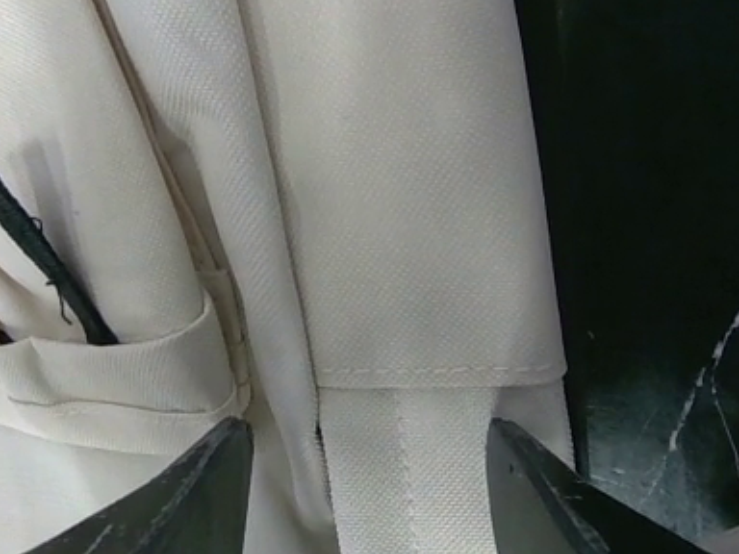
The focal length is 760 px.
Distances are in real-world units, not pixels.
The point at (485, 199) and the point at (112, 49): distance? Tell me briefly.
Best guess: 0.071 m.
Is the separation between the point at (485, 199) and the camera under 0.3 m?
Yes
What's the spatial distance between the point at (722, 449) and the point at (430, 270)? Tell me briefly.
Close to 0.057 m.
